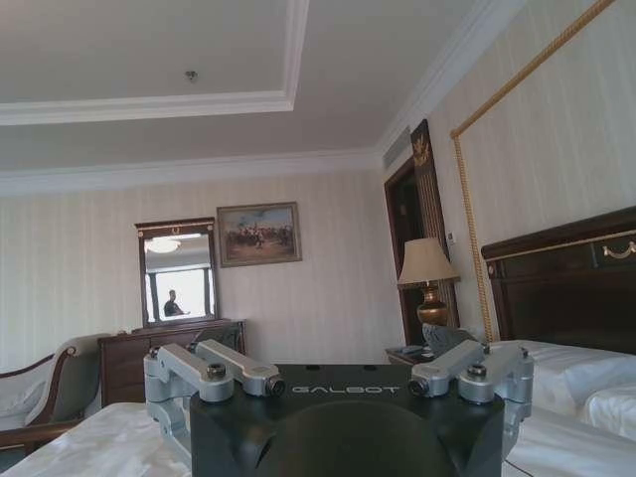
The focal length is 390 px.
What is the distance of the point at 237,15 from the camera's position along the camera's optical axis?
7.145ft

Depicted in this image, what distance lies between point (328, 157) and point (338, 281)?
129.8 centimetres

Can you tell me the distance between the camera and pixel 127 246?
369.1cm

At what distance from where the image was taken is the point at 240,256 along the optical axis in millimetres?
3803

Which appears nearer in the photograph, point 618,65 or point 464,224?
point 618,65

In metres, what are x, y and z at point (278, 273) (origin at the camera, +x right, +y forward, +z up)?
(-0.345, 3.829, -0.328)

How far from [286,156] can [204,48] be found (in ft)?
5.511

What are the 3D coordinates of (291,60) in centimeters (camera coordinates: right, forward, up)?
(-14.9, 258.9, 120.5)

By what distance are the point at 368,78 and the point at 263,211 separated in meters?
1.684

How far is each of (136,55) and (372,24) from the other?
1.448 metres

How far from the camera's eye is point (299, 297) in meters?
3.814

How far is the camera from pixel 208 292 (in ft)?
12.118

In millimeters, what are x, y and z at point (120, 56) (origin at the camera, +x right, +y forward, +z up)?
(-1196, 2386, 1141)

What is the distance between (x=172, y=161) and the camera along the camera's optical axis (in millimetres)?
3804

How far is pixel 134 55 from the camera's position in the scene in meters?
2.392

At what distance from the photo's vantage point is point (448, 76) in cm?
260.0

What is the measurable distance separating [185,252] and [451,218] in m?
2.426

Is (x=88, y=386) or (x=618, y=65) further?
(x=88, y=386)

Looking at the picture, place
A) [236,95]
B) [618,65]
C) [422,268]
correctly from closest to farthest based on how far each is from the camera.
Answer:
1. [618,65]
2. [422,268]
3. [236,95]

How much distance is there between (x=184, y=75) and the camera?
8.702 feet

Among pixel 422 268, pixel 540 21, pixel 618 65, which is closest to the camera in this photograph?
pixel 618 65

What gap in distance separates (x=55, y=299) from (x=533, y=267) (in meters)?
3.840
